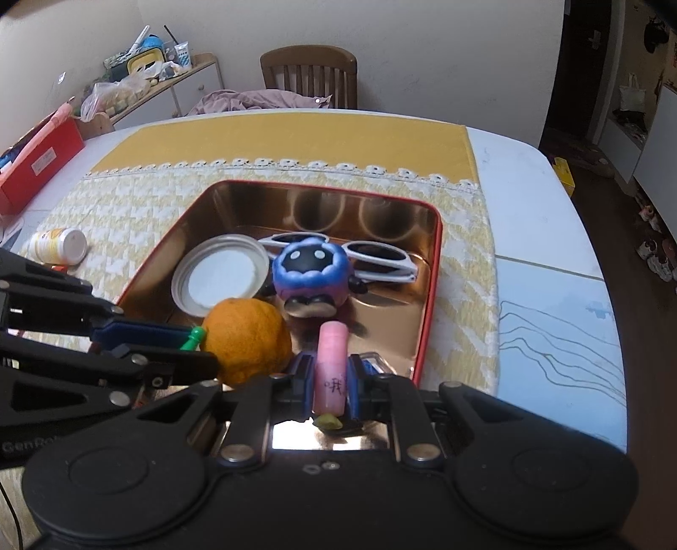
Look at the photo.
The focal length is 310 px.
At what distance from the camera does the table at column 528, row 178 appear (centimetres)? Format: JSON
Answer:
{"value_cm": 32.4}
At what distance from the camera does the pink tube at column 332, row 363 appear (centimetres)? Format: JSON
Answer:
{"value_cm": 14.5}
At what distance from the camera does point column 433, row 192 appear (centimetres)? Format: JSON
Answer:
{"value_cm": 30.5}
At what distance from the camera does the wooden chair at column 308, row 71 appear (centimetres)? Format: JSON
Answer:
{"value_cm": 94.0}
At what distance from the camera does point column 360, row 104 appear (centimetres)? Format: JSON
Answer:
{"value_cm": 104.6}
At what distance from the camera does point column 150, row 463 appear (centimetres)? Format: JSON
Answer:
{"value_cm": 4.6}
